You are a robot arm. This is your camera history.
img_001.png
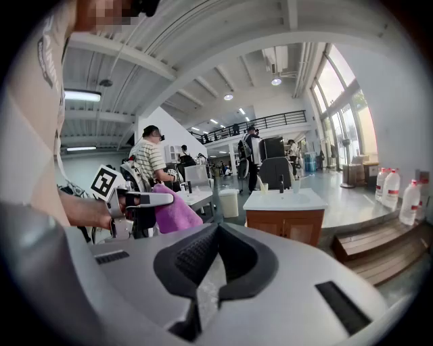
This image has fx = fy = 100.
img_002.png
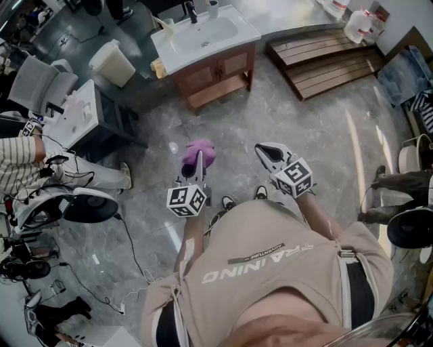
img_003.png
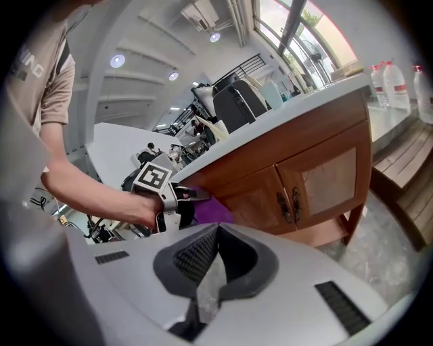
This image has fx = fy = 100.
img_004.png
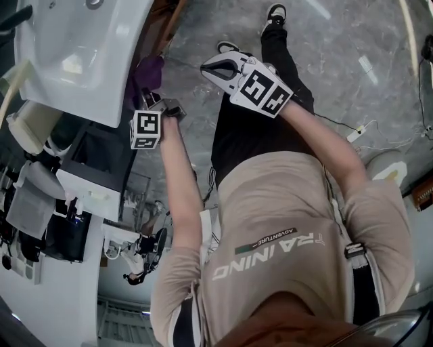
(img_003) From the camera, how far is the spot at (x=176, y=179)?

0.3 meters.

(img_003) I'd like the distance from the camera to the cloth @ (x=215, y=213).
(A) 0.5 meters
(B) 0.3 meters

B

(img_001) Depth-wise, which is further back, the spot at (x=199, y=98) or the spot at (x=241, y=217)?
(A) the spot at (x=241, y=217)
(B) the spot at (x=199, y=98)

B

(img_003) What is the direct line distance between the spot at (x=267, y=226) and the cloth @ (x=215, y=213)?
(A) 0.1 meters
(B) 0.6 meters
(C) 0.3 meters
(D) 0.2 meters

D

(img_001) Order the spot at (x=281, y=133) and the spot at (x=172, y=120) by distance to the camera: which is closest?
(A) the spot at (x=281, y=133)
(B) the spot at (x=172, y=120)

B

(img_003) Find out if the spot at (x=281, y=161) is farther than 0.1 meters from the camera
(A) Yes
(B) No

A

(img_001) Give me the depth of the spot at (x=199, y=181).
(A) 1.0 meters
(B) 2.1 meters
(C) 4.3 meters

B

